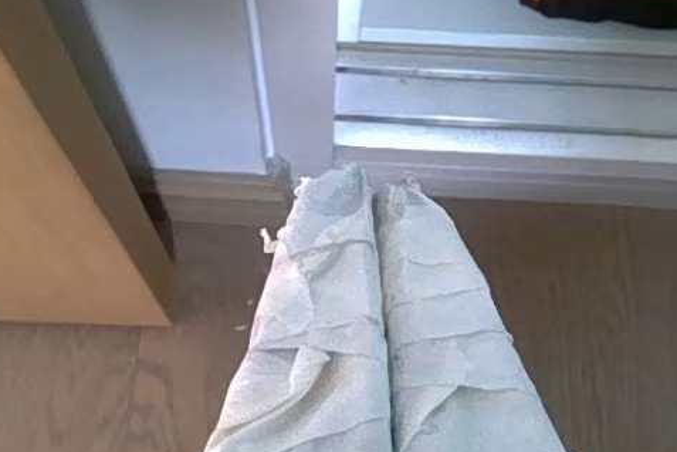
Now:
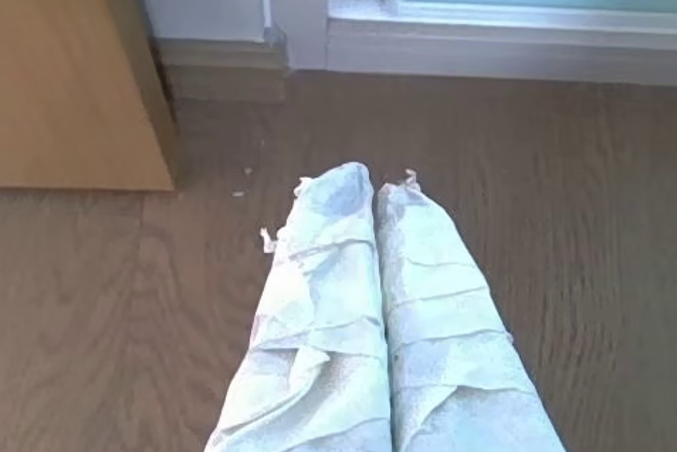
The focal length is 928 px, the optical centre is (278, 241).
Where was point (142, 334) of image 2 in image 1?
out of view
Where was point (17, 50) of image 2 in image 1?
[1, 231]
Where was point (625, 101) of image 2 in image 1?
[644, 224]
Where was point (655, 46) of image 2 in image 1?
out of view
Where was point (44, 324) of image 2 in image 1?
out of view
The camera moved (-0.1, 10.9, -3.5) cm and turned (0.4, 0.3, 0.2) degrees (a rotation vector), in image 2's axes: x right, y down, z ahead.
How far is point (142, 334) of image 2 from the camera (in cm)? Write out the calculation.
In image 1: out of view, so can't triangulate
Depth ≈ 71.5 cm
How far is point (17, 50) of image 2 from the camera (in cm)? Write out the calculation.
In image 1: (1, 231)
Lens distortion: small
Corrected for the turn = (1, 231) rotated by (-0.4, -0.3, -0.2) degrees = (-4, 238)
Parallax in y = 238 − 50 = 188 px
Pixels from centre = 238 − 241 = -3 px
Depth = (focal length × move down − pixels from centre × move ahead) ÷ parallax = (928 × 10.9 − (-3) × (-3.5)) ÷ 188 = (10115.2 − 10.5) ÷ 188 = 10104.7 ÷ 188 = 53.7 cm
